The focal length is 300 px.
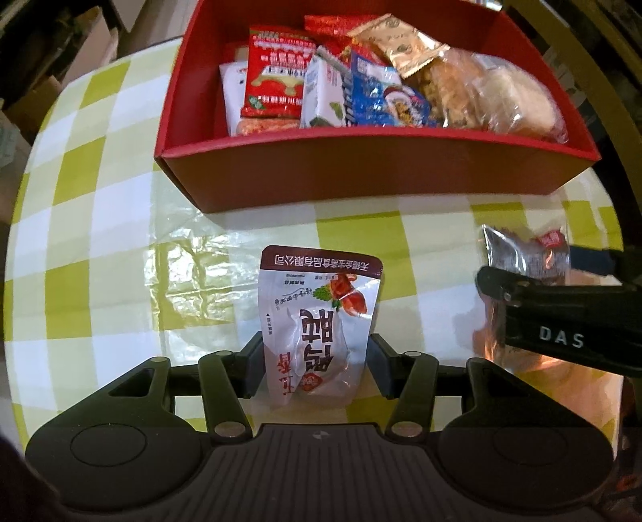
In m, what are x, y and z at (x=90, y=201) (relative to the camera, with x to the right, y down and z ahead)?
(-0.179, -0.055, 0.178)

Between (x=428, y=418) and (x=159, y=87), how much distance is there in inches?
11.67

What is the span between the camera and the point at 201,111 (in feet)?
0.534

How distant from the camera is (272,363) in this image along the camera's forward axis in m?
0.139

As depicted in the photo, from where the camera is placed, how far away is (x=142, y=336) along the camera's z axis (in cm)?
16.4

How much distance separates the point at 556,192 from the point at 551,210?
0.080ft

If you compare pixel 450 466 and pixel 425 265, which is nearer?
pixel 450 466

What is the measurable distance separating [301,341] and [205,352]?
6.5 cm

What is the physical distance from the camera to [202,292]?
172 mm

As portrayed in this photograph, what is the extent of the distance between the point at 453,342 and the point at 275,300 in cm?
11.6

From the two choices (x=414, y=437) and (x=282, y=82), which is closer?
(x=414, y=437)

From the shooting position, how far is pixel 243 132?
155 mm

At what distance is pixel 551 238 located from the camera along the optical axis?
164 millimetres

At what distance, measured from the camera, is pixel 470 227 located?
189mm

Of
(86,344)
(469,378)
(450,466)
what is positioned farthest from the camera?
(86,344)

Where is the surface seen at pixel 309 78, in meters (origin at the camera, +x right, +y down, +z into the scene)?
(-0.007, -0.118, 0.154)

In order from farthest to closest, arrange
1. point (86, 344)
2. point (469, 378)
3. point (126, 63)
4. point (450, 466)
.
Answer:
point (126, 63), point (86, 344), point (469, 378), point (450, 466)

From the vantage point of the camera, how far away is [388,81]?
17.5 cm

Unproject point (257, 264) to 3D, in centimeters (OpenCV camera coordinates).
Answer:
(-3.8, -0.5, 17.7)

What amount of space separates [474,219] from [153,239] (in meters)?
0.220

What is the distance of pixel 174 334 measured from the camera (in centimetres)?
16.6

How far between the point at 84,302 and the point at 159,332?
7.0 centimetres

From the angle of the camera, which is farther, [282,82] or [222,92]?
[222,92]
